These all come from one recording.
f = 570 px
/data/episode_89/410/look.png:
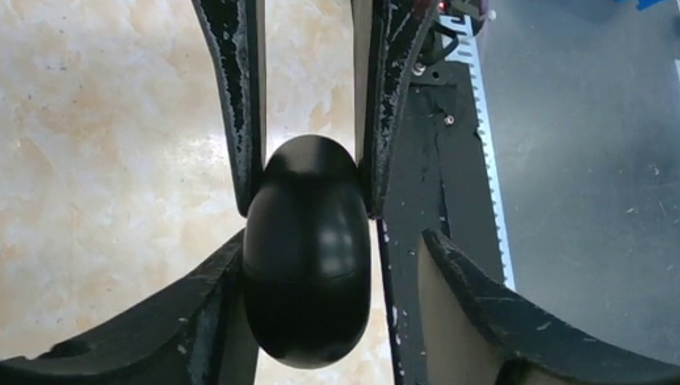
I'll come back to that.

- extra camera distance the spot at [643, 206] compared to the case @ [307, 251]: 50.9cm
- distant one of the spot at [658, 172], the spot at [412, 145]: the spot at [658, 172]
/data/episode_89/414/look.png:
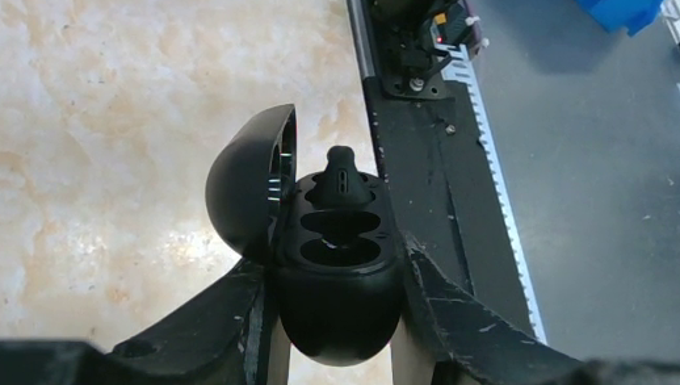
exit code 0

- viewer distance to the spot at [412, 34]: 54.4cm
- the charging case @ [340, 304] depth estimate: 10.2cm
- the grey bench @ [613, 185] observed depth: 60.2cm
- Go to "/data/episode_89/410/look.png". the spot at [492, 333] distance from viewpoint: 8.2cm
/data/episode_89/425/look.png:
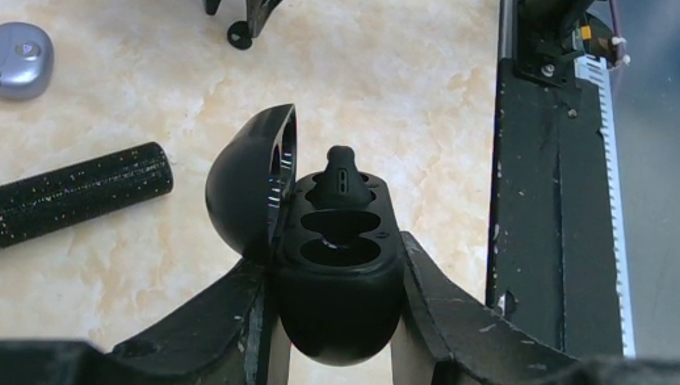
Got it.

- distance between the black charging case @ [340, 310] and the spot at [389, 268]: 1.2cm
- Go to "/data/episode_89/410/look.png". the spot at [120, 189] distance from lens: 35.4cm
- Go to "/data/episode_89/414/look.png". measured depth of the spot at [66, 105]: 39.7cm
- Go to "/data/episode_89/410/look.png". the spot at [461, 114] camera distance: 50.5cm
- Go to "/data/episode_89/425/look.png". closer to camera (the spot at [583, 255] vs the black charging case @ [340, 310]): the black charging case @ [340, 310]
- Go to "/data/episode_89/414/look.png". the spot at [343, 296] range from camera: 10.1cm
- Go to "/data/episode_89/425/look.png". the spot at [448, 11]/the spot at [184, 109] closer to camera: the spot at [184, 109]
